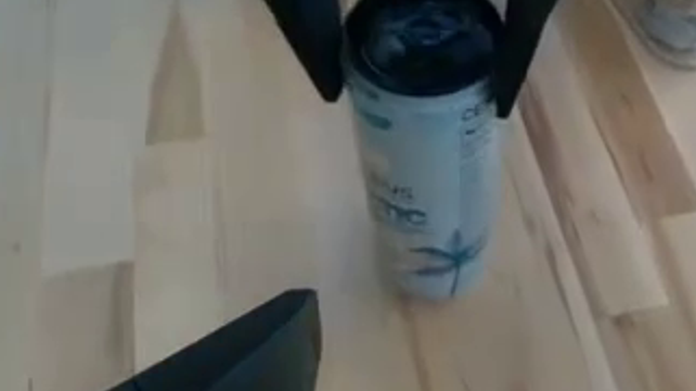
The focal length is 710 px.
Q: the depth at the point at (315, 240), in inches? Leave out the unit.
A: 14.7
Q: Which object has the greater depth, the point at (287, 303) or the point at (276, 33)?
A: point at (276, 33)
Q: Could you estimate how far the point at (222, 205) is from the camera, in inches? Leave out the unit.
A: 15.3
